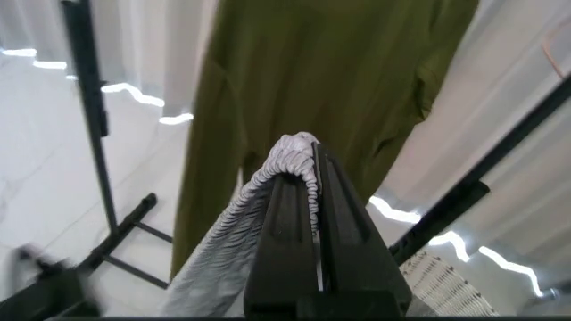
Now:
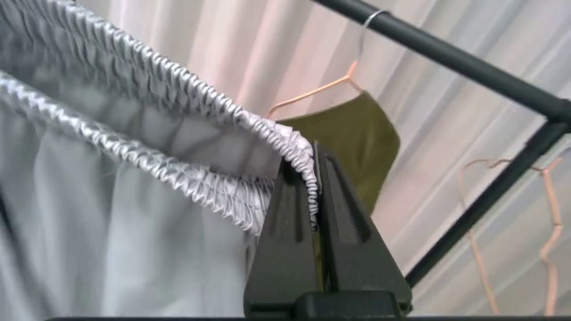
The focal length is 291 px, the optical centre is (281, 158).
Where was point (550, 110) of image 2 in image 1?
out of view
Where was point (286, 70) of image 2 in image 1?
out of view
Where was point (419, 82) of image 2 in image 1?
out of view
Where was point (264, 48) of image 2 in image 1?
out of view
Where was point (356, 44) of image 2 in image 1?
out of view
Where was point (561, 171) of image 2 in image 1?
out of view
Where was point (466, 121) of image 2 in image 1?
out of view
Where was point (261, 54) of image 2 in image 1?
out of view
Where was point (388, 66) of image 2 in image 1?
out of view
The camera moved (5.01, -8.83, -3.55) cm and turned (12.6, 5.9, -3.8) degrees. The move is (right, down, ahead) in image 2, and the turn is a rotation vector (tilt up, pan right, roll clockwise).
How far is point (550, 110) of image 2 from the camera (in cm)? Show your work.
In image 1: out of view, so can't triangulate
Depth ≈ 35.6 cm
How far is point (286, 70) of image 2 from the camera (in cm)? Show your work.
In image 1: out of view, so can't triangulate
Depth ≈ 107.8 cm
